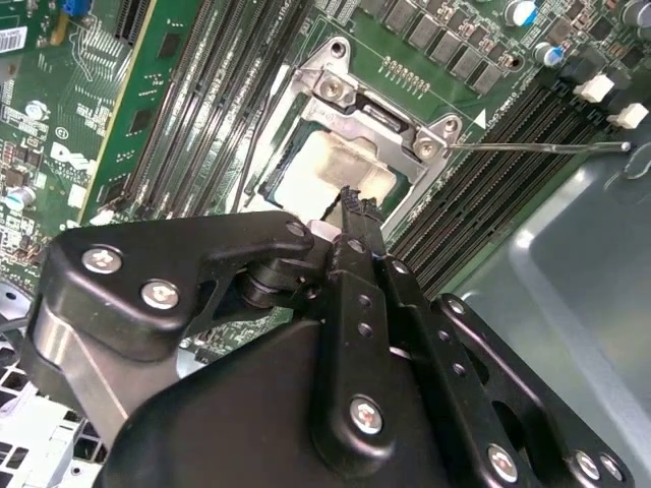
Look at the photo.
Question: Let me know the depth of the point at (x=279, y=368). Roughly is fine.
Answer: 3 in.

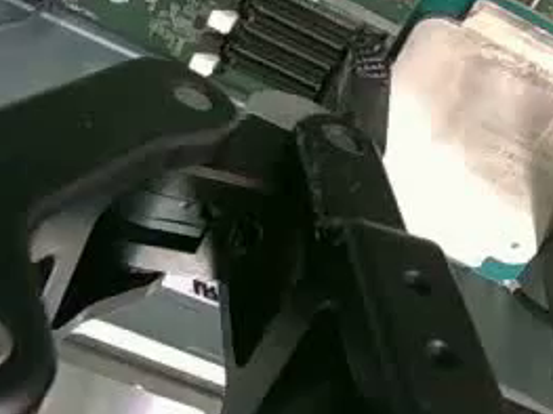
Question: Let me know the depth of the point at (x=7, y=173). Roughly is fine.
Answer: 3 in.

